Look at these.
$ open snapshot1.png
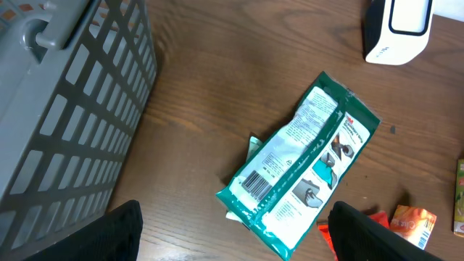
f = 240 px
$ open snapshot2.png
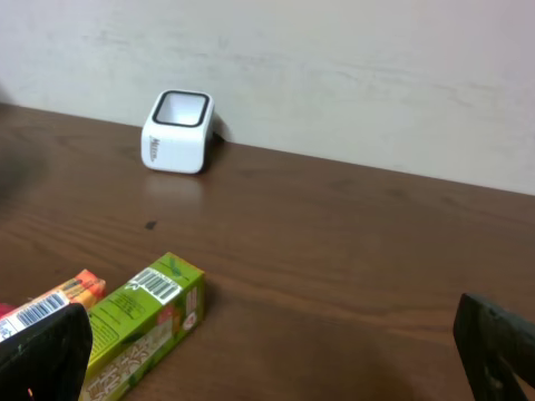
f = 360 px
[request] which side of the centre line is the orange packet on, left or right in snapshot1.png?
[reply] right
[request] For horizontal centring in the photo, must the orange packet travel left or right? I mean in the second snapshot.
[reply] right
